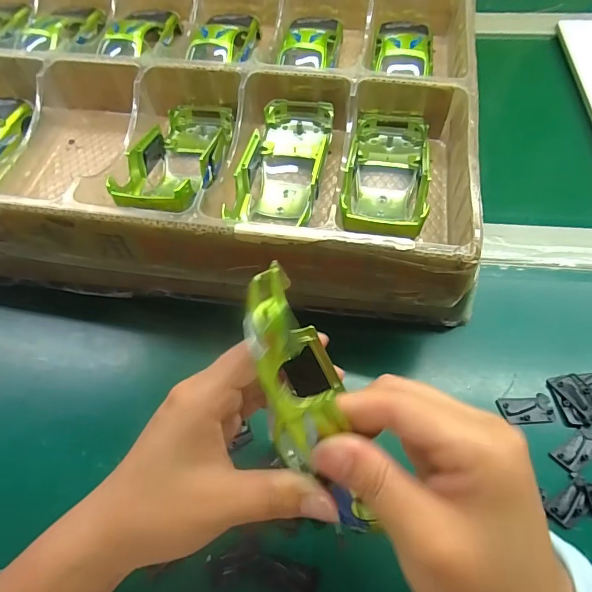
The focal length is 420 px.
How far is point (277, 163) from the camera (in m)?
0.29
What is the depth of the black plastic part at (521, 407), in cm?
28.1
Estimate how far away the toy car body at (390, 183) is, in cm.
30.2
